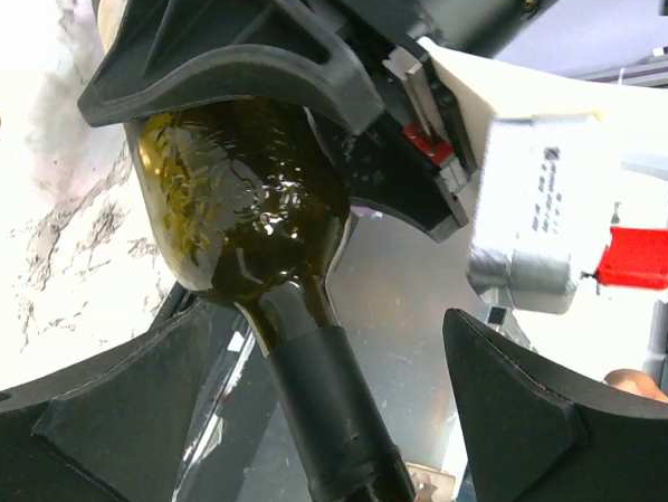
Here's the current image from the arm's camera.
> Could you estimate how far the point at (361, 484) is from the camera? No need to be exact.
115 millimeters.
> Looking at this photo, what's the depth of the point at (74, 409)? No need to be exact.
75 millimeters.
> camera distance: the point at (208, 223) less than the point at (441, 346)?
Yep.
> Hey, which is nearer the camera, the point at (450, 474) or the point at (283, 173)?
The point at (283, 173).
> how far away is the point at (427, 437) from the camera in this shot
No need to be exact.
609 millimeters.
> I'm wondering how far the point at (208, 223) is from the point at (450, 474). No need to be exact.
659 millimeters.
